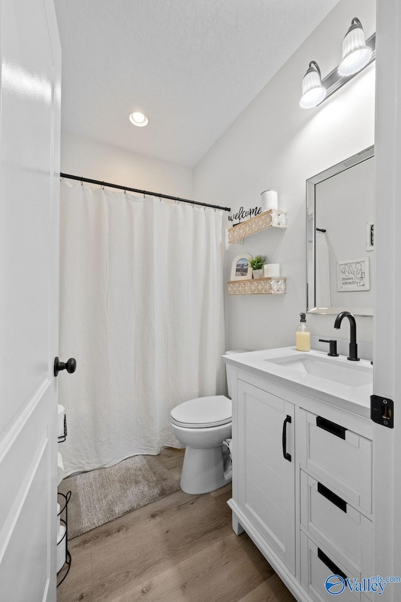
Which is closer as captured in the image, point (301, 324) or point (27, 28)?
point (27, 28)

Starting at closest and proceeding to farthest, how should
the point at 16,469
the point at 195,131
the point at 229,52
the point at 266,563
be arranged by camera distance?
the point at 16,469 < the point at 266,563 < the point at 229,52 < the point at 195,131

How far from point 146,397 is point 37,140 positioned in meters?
1.78

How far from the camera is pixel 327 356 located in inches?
51.3

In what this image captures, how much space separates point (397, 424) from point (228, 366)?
0.85 metres

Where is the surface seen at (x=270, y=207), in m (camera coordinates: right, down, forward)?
(0.45, -0.60, 1.71)

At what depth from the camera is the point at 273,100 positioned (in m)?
1.78

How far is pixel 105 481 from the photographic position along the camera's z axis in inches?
67.1

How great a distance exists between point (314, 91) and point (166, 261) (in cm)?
137

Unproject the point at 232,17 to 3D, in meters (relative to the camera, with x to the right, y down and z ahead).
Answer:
(0.17, -1.51, 1.42)

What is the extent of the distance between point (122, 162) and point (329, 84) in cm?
183

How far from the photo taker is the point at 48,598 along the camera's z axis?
77 centimetres

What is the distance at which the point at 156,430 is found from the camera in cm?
202

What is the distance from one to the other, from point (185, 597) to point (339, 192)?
1.89 meters

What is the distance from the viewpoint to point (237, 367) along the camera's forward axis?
125 cm

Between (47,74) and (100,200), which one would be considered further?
(100,200)

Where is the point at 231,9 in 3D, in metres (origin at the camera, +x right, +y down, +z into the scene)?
(0.16, -1.51, 1.38)

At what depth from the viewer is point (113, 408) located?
1.90 m

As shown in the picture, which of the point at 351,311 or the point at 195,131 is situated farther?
the point at 195,131

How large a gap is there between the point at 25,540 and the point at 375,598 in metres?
0.78

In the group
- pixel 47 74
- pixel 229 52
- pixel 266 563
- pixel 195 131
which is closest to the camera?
pixel 47 74

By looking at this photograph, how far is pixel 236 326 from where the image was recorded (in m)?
2.23

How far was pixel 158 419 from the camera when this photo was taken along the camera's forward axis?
6.64 feet
